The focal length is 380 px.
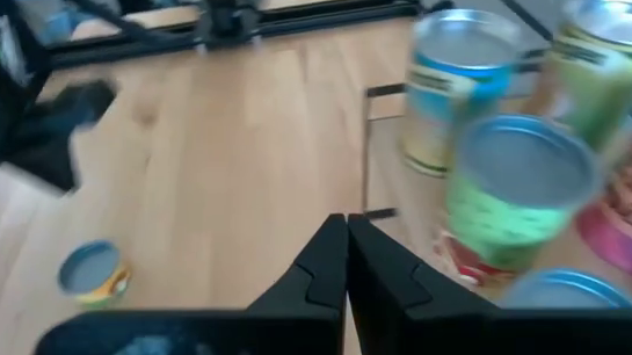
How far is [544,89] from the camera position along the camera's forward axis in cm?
27.5

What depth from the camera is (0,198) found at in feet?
1.681

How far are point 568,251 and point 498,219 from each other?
100 millimetres

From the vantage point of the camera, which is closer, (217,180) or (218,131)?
(217,180)

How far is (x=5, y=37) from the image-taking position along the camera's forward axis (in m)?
0.635

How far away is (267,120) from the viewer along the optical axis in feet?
1.887

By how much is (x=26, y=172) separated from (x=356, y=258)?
0.364 metres

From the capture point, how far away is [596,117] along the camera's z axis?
10.18 inches

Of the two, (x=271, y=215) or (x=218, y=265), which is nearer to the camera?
(x=218, y=265)

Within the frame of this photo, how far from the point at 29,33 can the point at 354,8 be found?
1.995ft

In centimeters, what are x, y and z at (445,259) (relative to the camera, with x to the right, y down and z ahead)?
(8.2, 5.2, 24.0)

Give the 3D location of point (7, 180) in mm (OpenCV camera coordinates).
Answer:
(-447, 4, 535)

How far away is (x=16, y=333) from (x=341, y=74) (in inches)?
21.61

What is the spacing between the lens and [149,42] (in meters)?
0.722

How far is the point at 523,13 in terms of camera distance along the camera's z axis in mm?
2337

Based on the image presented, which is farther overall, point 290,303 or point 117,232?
point 117,232

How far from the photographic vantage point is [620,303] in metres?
0.167

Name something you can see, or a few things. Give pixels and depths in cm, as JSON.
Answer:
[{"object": "shelf cans", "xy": [508, 187], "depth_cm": 18.1}]
